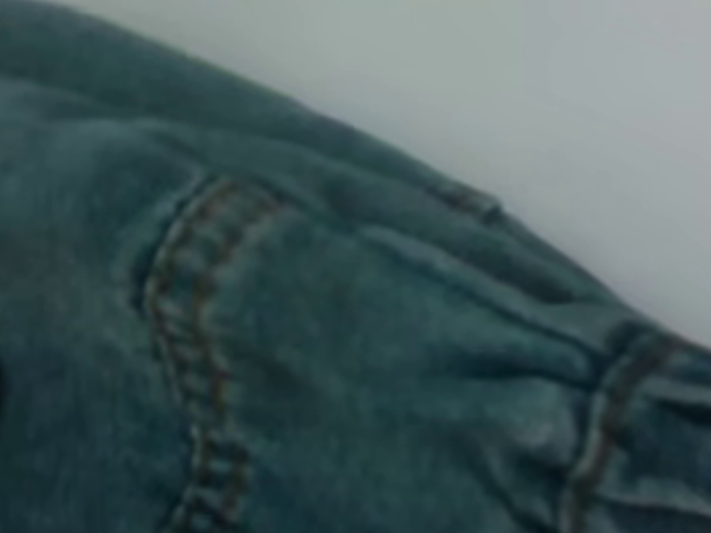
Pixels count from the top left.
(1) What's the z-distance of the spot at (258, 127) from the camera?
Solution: 27.8cm
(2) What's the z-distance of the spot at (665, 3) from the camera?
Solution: 28.6cm
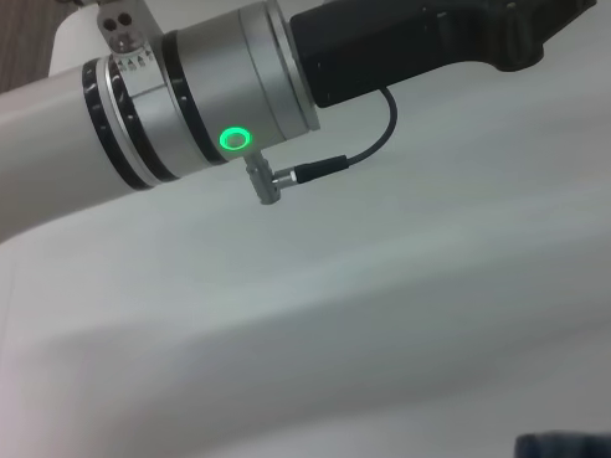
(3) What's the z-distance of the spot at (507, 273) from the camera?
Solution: 36.5cm
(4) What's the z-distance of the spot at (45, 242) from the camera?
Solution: 46.3cm
